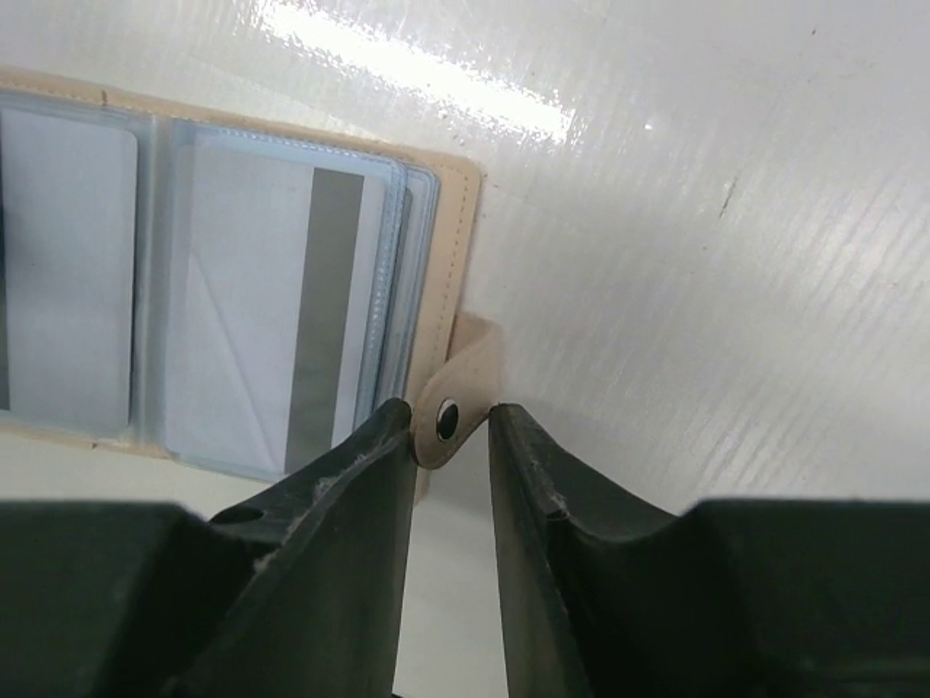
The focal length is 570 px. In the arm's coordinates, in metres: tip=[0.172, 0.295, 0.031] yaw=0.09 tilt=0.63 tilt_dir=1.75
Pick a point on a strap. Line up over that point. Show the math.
Strap: pixel (472, 356)
Where the gripper would land: (461, 418)
Gap right in the image ≈ 0.002 m
Gap up in the image ≈ 0.016 m
Image right, in the arm's axes = (cos(yaw), sin(yaw)) = (cos(0.09), sin(0.09)) = (0.996, 0.090)
Image up, in the arm's axes = (-sin(yaw), cos(yaw)) = (-0.090, 0.996)
Move = gap right * image right + gap up * image up = 0.002 * (0.996, 0.090) + 0.016 * (-0.090, 0.996) = (0.001, 0.016) m
Target = tip + move = (0.172, 0.295) + (0.001, 0.016) = (0.173, 0.311) m
Distance to move = sqrt(0.001^2 + 0.016^2) = 0.016 m
Lined up already (within 0.02 m)? 0.016 < 0.02, so yes
